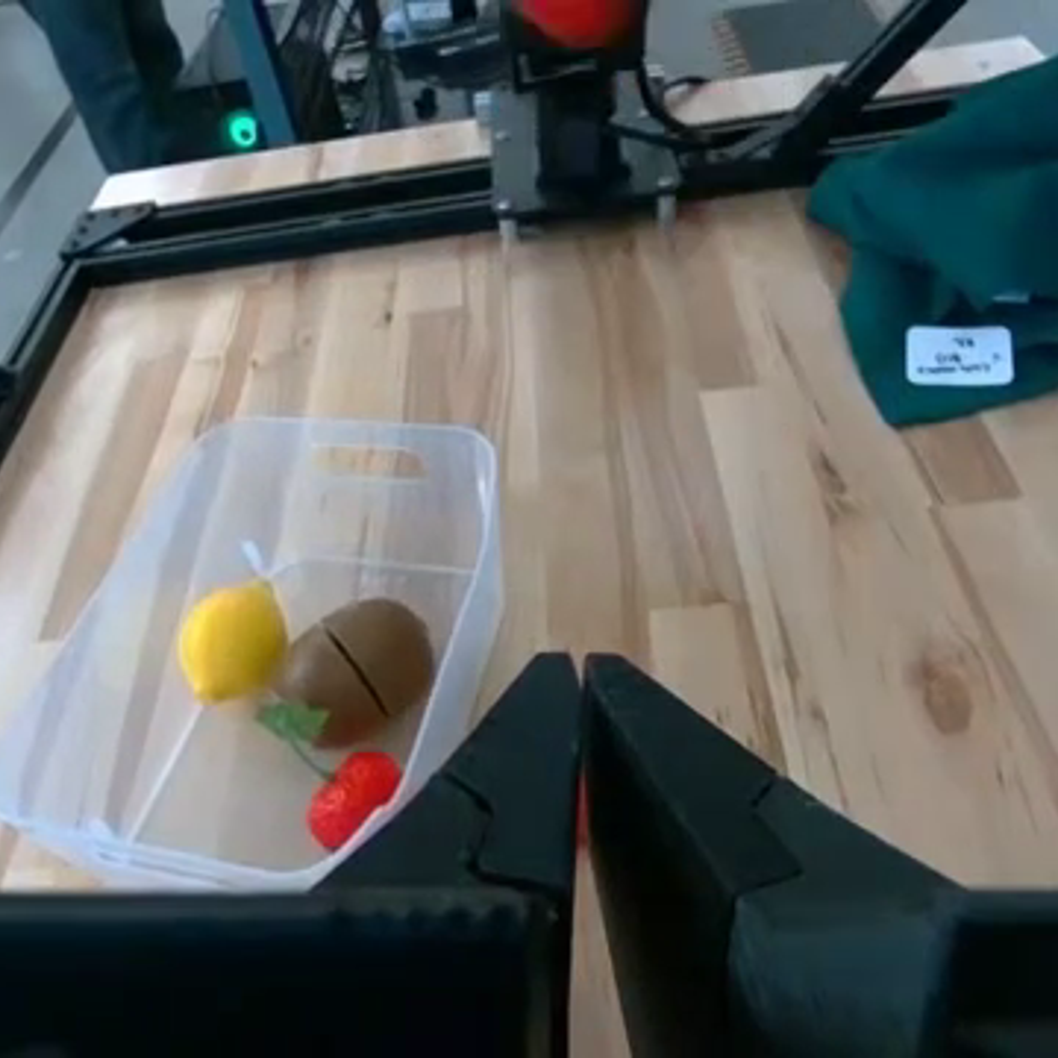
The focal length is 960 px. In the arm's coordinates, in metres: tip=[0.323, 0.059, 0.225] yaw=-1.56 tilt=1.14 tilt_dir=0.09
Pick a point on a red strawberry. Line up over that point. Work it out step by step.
Red strawberry: pixel (365, 780)
Where the gripper would land: below the picture
Gap right in the picture ~ -0.107 m
Gap up in the picture ~ 0.137 m
Picture right, in the arm's axes = (cos(yaw), sin(yaw)) = (cos(-1.56), sin(-1.56)) = (0.011, -1.000)
Picture up, in the arm's axes = (-sin(yaw), cos(yaw)) = (1.000, 0.011)
Move = gap right * picture right + gap up * picture up = -0.107 * (0.011, -1.000) + 0.137 * (1.000, 0.011) = (0.136, 0.109) m
New position = tip + move = (0.323, 0.059) + (0.136, 0.109) = (0.459, 0.168) m
Length of the move = sqrt(0.136**2 + 0.109**2) = 0.174 m
Lined up before moving (within 0.02 m)? 0.174 >= 0.02, so no
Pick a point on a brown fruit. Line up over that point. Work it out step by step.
Brown fruit: pixel (360, 665)
Where the gripper would land: below the picture
Gap right in the picture ~ -0.109 m
Gap up in the picture ~ 0.182 m
Picture right, in the arm's axes = (cos(yaw), sin(yaw)) = (cos(-1.56), sin(-1.56)) = (0.011, -1.000)
Picture up, in the arm's axes = (-sin(yaw), cos(yaw)) = (1.000, 0.011)
Move = gap right * picture right + gap up * picture up = -0.109 * (0.011, -1.000) + 0.182 * (1.000, 0.011) = (0.181, 0.111) m
New position = tip + move = (0.323, 0.059) + (0.181, 0.111) = (0.504, 0.170) m
Length of the move = sqrt(0.181**2 + 0.111**2) = 0.212 m
Lined up before moving (within 0.02 m)? 0.212 >= 0.02, so no
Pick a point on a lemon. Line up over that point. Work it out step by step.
Lemon: pixel (236, 636)
Where the gripper would land: below the picture
Gap right in the picture ~ -0.166 m
Gap up in the picture ~ 0.201 m
Picture right, in the arm's axes = (cos(yaw), sin(yaw)) = (cos(-1.56), sin(-1.56)) = (0.011, -1.000)
Picture up, in the arm's axes = (-sin(yaw), cos(yaw)) = (1.000, 0.011)
Move = gap right * picture right + gap up * picture up = -0.166 * (0.011, -1.000) + 0.201 * (1.000, 0.011) = (0.199, 0.168) m
New position = tip + move = (0.323, 0.059) + (0.199, 0.168) = (0.522, 0.227) m
Length of the move = sqrt(0.199**2 + 0.168**2) = 0.260 m
Lined up before moving (within 0.02 m)? 0.260 >= 0.02, so no
